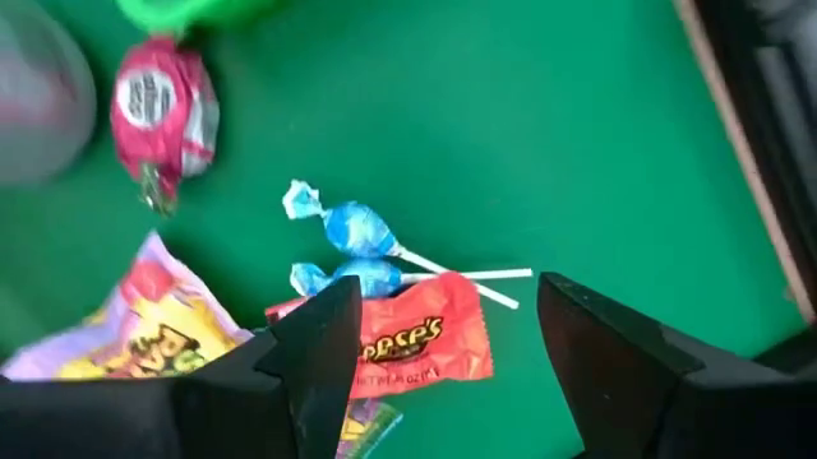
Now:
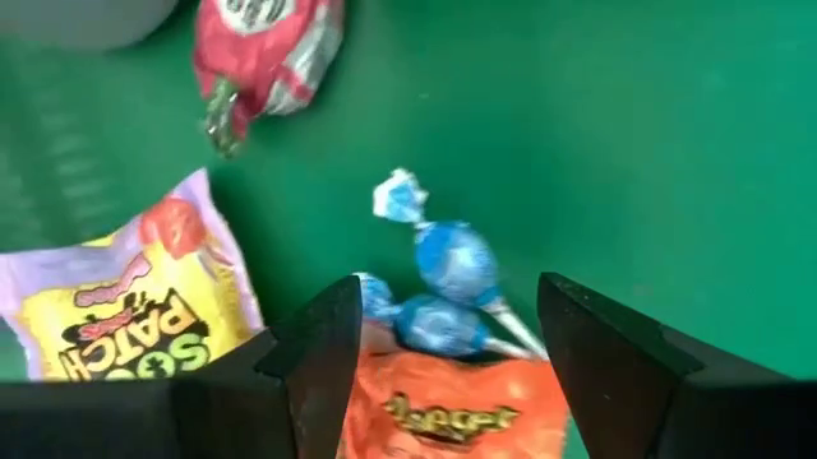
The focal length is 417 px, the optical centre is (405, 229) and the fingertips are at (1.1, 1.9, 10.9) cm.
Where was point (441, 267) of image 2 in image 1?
[345, 235]
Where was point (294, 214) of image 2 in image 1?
[233, 241]
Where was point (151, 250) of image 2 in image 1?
[136, 305]
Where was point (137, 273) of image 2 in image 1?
[131, 326]
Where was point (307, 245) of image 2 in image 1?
[251, 260]
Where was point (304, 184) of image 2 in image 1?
[232, 217]
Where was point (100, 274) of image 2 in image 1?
[103, 338]
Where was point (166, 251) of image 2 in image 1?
[148, 301]
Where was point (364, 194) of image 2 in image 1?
[278, 208]
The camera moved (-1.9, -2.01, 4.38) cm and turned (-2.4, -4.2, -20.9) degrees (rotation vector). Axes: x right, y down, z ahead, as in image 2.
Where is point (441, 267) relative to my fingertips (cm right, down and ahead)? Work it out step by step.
Same point in image 1: (345, 235)
Lens distortion: small
Corrected for the turn = (345, 235) rotated by (2.4, 4.2, 20.9) degrees = (380, 202)
Parallax in y = 202 - 267 = -65 px
Pixels from centre = 202 - 229 = -27 px
Depth = (focal length × move down - pixels from centre × move ahead) / parallax = (417 × (-2.01) - (-27) × 4.38) / (-65) = (-838.17 - (-118.26)) / (-65) = -719.91 / (-65) = 11.1 cm
Right of the camera = (x - centre x) × depth / focal length = (441 - 405) × 11.1 / 417 = 1.0 cm
Down from the camera = (y - centre y) × depth / focal length = (267 - 229) × 11.1 / 417 = 1.0 cm
Offset = (right, down, depth) - fingertips = (1.0, 1.0, 11.1) - (1.1, 1.9, 10.9) = (-0.1, -0.9, 0.2) cm
If I closed now, would that point be between the fingertips? yes
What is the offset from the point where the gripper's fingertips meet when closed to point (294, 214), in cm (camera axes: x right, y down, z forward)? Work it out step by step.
Same point in image 1: (233, 241)
Lens distortion: small
Corrected for the turn = (233, 241) rotated by (2.4, 4.2, 20.9) degrees = (277, 169)
Parallax in y = 169 - 214 = -45 px
Pixels from centre = 169 - 229 = -60 px
Depth = (focal length × move down - pixels from centre × move ahead) / parallax = (417 × (-2.01) - (-60) × 4.38) / (-45) = (-838.17 - (-262.8)) / (-45) = -575.37 / (-45) = 12.8 cm
Right of the camera = (x - centre x) × depth / focal length = (294 - 405) × 12.8 / 417 = -3.4 cm
Down from the camera = (y - centre y) × depth / focal length = (214 - 229) × 12.8 / 417 = -0.5 cm
Offset = (right, down, depth) - fingertips = (-3.4, -0.5, 12.8) - (1.1, 1.9, 10.9) = (-4.5, -2.4, 1.9) cm
If I closed now, would that point be between the fingertips? no
